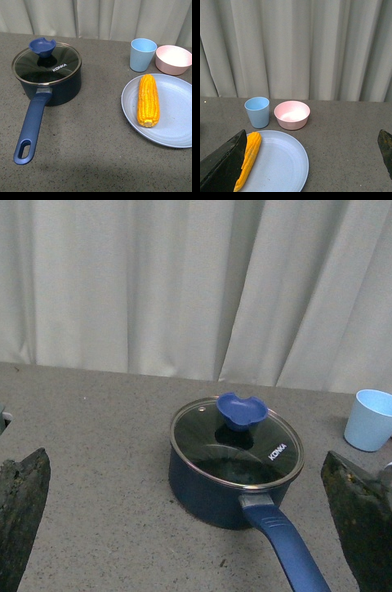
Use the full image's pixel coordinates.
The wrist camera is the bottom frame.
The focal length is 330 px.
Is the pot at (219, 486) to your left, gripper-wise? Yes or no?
No
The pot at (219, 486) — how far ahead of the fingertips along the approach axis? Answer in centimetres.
18
